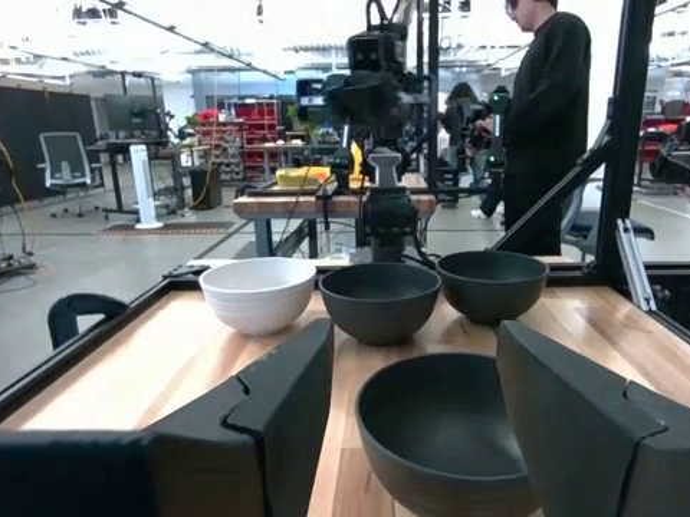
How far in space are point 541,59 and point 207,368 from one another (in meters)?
1.307

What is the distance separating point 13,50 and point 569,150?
5.566 meters

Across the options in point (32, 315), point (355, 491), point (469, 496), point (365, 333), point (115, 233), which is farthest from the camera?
point (115, 233)

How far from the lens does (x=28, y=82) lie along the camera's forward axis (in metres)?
4.672

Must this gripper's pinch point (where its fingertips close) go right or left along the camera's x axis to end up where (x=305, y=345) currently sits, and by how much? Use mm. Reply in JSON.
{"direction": "left", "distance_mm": 26}

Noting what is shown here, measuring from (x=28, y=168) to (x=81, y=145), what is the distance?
539mm

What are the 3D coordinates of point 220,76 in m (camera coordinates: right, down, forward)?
(-1.308, -1.929, 5.053)

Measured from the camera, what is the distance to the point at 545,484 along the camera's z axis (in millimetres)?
78

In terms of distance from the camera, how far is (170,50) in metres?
4.980

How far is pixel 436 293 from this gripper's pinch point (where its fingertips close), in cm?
44.7

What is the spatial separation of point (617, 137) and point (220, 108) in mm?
4992

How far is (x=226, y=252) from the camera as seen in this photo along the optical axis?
3.961 metres

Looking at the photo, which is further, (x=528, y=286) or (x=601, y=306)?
(x=601, y=306)

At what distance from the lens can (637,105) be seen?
659 mm

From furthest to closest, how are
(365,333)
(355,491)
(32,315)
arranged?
(32,315), (365,333), (355,491)

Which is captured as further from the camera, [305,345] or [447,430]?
[447,430]

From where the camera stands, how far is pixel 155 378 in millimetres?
526

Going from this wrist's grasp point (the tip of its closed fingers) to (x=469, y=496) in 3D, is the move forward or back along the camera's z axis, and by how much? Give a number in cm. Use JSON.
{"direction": "forward", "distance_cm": 13.8}

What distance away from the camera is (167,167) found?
5585 mm

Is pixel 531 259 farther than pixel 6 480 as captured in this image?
Yes

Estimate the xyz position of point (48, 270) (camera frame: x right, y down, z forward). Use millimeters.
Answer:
(-2342, 98, 3852)

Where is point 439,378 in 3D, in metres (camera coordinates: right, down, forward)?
(0.080, 0.102, 0.389)

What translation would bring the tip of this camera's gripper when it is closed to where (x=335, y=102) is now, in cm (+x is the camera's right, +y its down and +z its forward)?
(-2.8, -19.9, 43.0)

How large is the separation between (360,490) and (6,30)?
6.026 m

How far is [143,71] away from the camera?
16.611 feet

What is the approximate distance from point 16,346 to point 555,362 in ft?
10.501

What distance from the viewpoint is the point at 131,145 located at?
4780 mm
